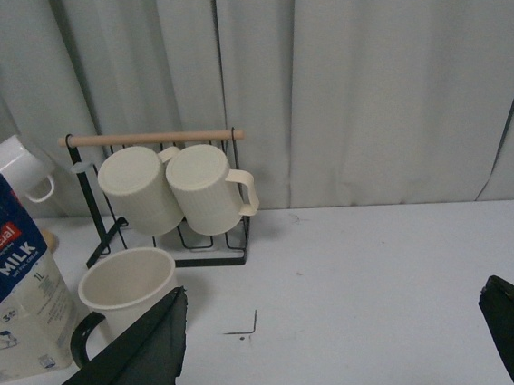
The cup at (202, 180) is roughly 3.5 in across.
